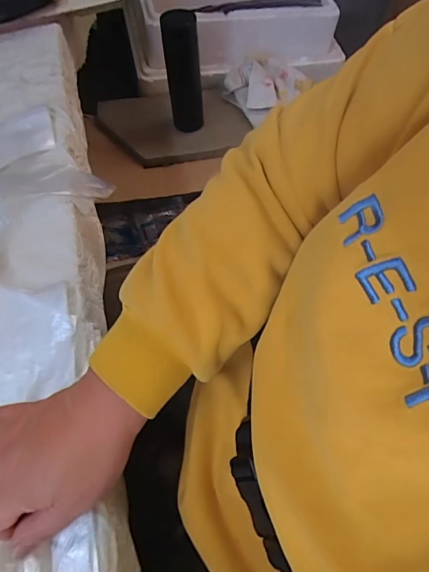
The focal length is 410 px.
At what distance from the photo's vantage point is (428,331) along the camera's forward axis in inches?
7.02

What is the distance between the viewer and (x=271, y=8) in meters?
0.793

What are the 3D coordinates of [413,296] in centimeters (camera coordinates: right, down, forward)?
(9.0, 0.5, 18.2)

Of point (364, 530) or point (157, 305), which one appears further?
point (157, 305)

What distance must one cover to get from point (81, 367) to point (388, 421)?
0.900ft

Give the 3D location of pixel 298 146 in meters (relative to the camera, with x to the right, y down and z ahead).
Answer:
(0.057, -0.094, 0.268)

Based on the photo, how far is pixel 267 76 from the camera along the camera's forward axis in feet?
2.653

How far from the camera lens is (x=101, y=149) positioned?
2.641 feet

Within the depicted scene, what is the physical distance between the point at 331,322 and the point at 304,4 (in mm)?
842

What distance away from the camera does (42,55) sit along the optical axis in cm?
55.6

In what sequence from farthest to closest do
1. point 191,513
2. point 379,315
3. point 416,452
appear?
point 191,513, point 379,315, point 416,452

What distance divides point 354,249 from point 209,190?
15.1 centimetres

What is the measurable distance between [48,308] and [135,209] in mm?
420

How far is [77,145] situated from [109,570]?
0.442 m

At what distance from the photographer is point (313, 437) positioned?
0.228 meters

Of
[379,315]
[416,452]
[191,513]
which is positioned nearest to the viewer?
[416,452]

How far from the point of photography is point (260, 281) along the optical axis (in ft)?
0.985

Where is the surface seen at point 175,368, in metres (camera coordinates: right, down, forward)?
(-0.028, 0.059, 0.301)

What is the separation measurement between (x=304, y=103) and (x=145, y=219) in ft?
1.778

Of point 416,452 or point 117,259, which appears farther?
point 117,259

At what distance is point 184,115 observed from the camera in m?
0.782

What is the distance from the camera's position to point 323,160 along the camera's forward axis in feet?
0.828

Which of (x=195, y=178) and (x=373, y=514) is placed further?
(x=195, y=178)
